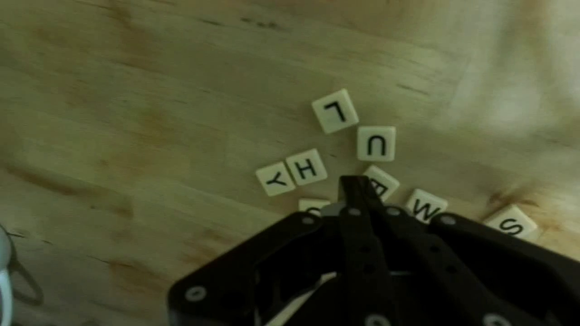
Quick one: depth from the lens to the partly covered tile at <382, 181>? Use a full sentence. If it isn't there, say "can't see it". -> The partly covered tile at <382, 181> lies at roughly 178 millimetres from the camera.
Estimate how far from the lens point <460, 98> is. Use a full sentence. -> The distance between the camera and point <460, 98> comes out to 152 millimetres.
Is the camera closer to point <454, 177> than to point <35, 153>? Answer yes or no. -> Yes.
